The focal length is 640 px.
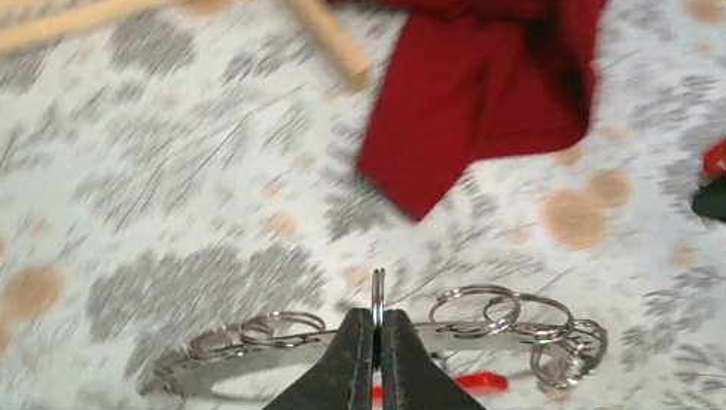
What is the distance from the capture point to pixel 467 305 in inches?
14.99

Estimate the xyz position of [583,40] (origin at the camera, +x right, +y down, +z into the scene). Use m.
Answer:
(0.161, -0.119, 0.462)

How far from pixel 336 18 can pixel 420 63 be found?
7.7 centimetres

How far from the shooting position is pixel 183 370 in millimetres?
339

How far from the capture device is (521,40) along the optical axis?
48.5 centimetres

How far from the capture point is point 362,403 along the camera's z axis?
3.56 inches

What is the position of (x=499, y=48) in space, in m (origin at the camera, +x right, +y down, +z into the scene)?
(0.102, -0.117, 0.477)

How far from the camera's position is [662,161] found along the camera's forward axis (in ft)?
1.512

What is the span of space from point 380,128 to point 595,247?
16.3 centimetres

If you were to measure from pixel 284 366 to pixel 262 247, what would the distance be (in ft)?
0.246

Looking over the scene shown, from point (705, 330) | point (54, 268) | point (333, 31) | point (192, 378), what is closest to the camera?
point (192, 378)

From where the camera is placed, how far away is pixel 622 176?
448 mm

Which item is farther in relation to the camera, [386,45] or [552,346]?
[386,45]

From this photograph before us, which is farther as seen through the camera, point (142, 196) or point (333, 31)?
point (333, 31)

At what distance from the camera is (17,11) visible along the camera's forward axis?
413 mm

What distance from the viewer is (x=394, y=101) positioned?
1.459 ft

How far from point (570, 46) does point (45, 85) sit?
0.354 metres

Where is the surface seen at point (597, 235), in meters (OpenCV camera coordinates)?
(0.157, 0.020, 0.419)

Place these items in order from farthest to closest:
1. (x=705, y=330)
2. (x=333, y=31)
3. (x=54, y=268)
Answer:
1. (x=333, y=31)
2. (x=705, y=330)
3. (x=54, y=268)

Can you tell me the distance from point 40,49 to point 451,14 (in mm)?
291

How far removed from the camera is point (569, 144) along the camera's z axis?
1.484 feet

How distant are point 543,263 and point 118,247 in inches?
10.18

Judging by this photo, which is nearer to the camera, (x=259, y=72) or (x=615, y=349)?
(x=615, y=349)
